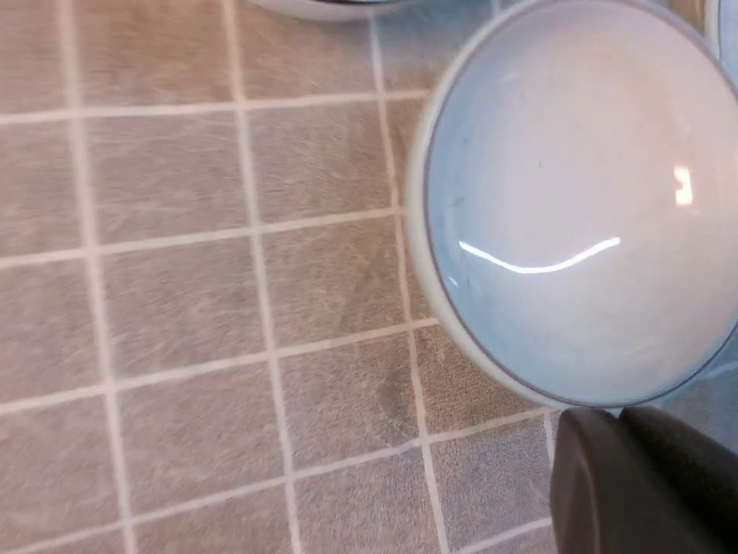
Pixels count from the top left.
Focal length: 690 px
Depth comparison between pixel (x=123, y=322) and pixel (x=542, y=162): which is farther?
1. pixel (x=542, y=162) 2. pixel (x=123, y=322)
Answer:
1. pixel (x=542, y=162)
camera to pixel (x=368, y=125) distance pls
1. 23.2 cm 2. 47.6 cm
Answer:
1. 23.2 cm
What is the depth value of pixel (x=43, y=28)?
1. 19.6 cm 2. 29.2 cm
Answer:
1. 19.6 cm
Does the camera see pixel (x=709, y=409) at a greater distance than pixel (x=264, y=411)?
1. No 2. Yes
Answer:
2. Yes
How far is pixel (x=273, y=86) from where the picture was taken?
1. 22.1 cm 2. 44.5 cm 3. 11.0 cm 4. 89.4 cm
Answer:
1. 22.1 cm
